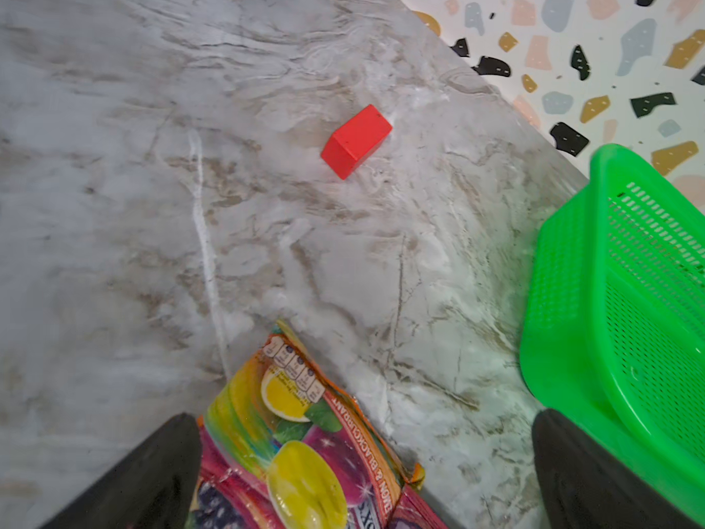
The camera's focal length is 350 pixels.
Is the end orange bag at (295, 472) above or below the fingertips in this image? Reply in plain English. The end orange bag at (295, 472) appears below the fingertips in the image.
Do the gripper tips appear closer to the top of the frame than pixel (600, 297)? No.
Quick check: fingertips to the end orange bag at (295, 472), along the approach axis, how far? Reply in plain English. Counting only the direction the gripper points, the end orange bag at (295, 472) is ahead of the jaw tips by 3.9 cm.
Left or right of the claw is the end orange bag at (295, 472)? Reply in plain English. Relative to the end effector, the end orange bag at (295, 472) falls on the left.
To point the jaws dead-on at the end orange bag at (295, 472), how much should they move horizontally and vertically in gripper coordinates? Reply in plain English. In the gripper's frame, pointing the fingers straight at the end orange bag at (295, 472) calls for a shift of 3.4 cm left and 8.4 cm down.
